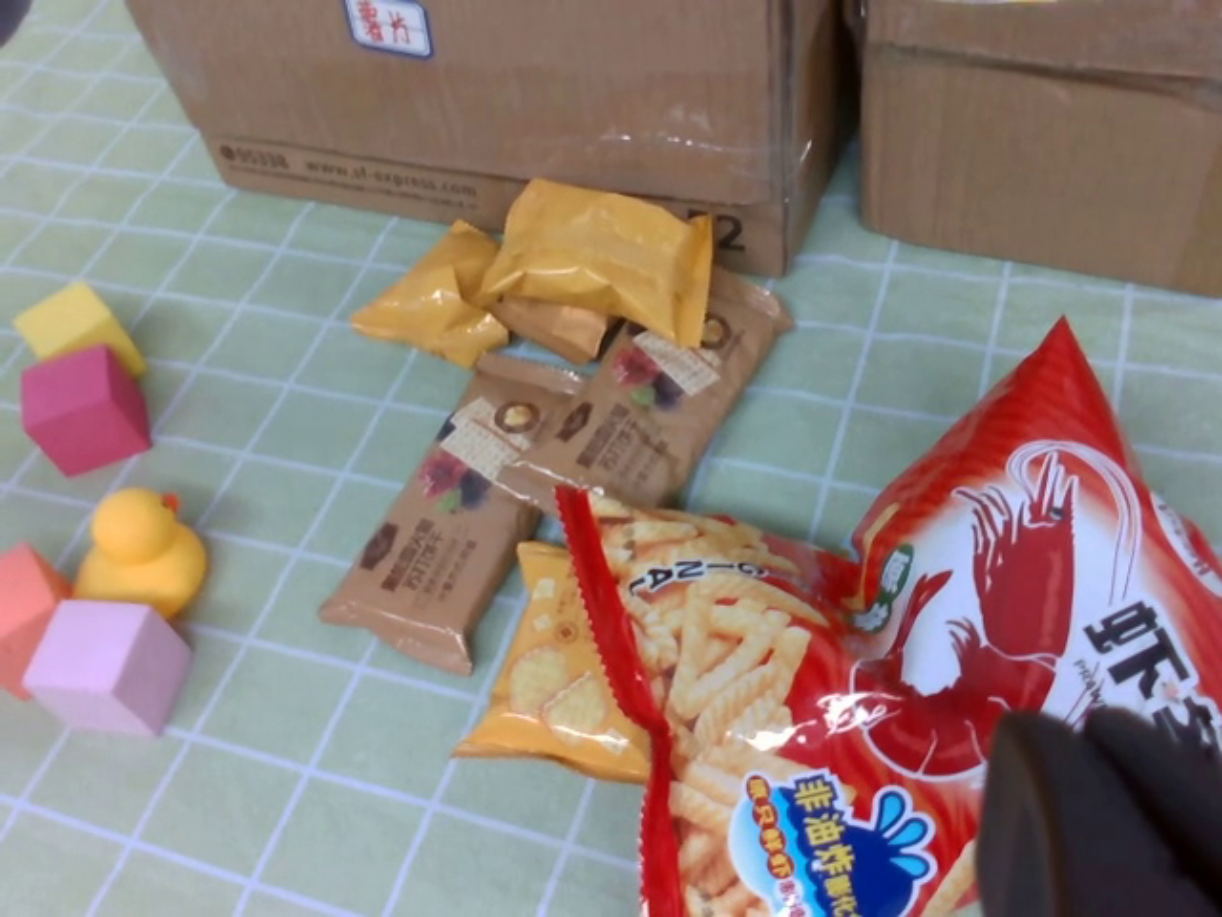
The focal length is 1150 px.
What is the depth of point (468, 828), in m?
0.386
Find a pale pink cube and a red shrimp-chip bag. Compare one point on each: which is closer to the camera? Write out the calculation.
Pale pink cube: pixel (107, 667), depth ≈ 39.2 cm
Red shrimp-chip bag: pixel (821, 707), depth ≈ 31.1 cm
Depths: 31.1 < 39.2
Closer: red shrimp-chip bag
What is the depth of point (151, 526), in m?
0.431
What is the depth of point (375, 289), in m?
0.548
